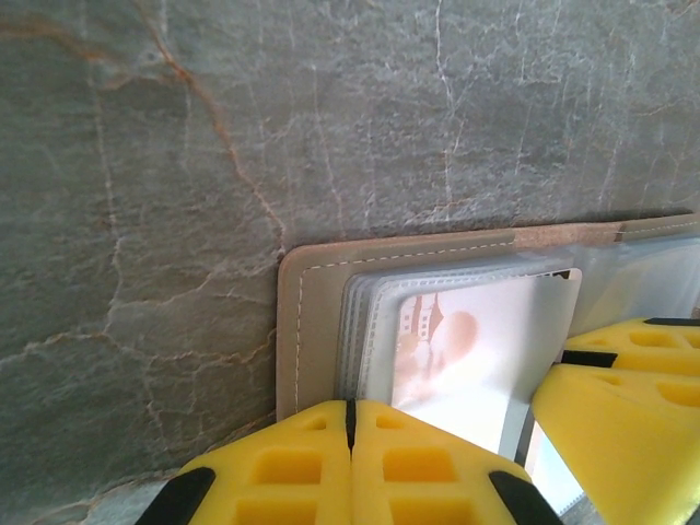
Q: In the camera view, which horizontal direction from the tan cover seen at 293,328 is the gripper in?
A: right
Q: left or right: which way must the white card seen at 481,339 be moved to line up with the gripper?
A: left
